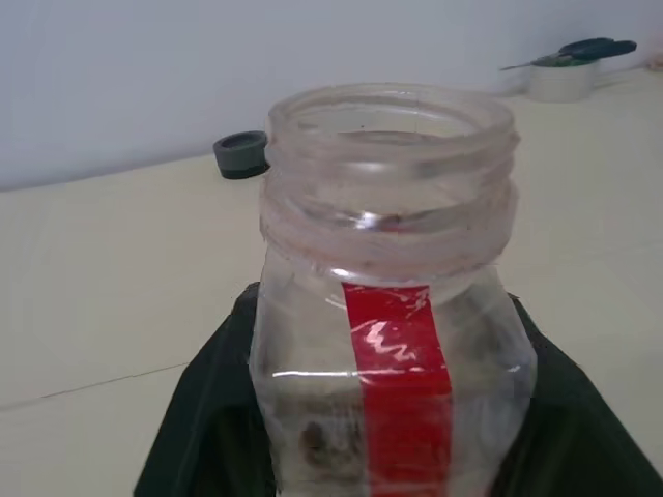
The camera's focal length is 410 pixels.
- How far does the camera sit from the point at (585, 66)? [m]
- 0.517 metres
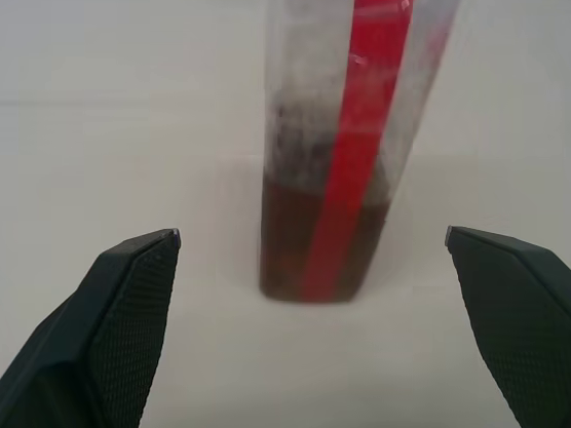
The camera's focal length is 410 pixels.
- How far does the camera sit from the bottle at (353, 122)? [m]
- 0.110 metres
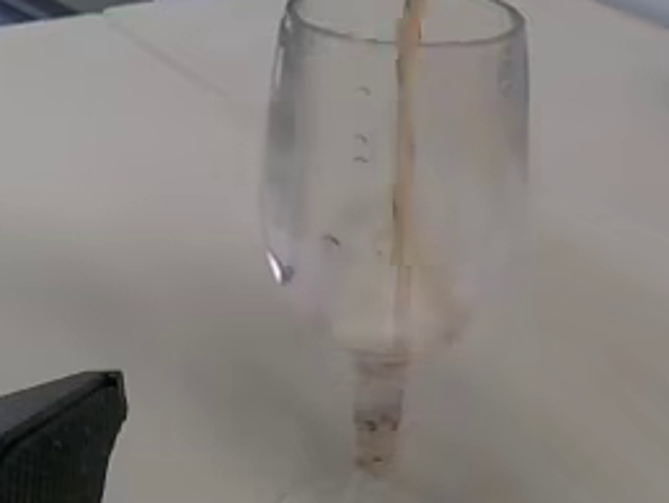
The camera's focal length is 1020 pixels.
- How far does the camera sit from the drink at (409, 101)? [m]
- 0.225 metres
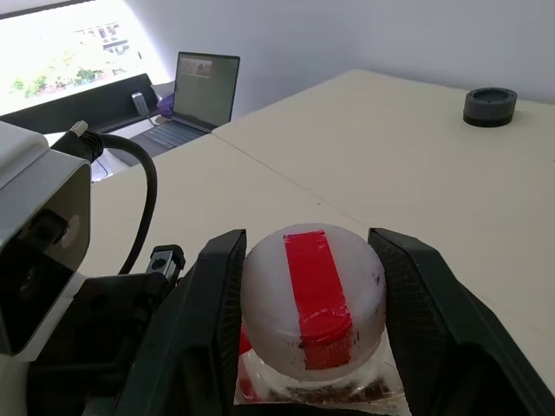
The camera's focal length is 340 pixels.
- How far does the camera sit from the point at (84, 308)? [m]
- 0.121 metres
